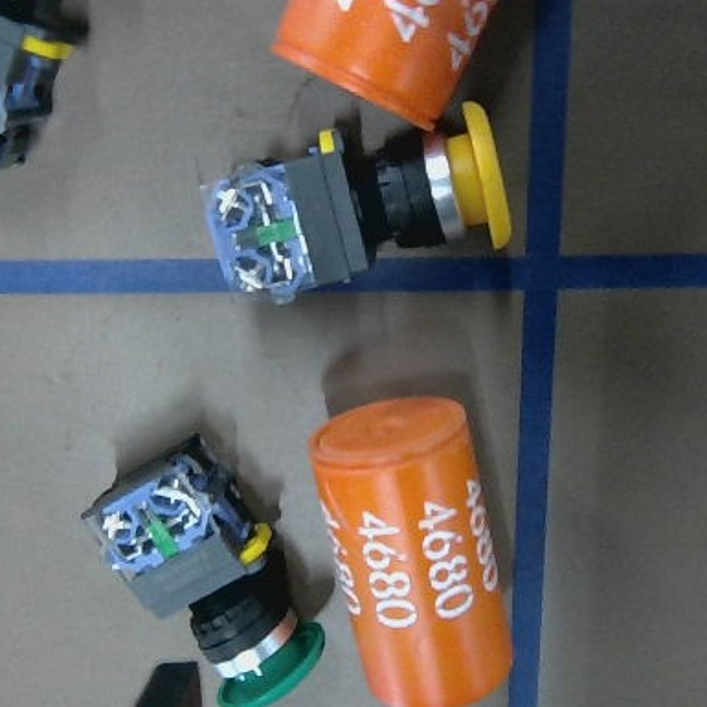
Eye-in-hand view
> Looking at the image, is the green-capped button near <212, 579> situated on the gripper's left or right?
Hmm, left.
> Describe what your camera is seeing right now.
I see two orange cylinders with white printed numbers, one of them cut off at the top edge, along with push-button switches that have yellow and green caps. Part of another switch-like component shows at the upper left, and something dark pokes in at the bottom left. Everything is on a brownish-grey surface crossed by blue lines.
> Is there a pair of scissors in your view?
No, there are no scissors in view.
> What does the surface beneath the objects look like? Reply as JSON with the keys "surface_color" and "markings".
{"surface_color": "brownish grey", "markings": "blue lines that cross each other"}
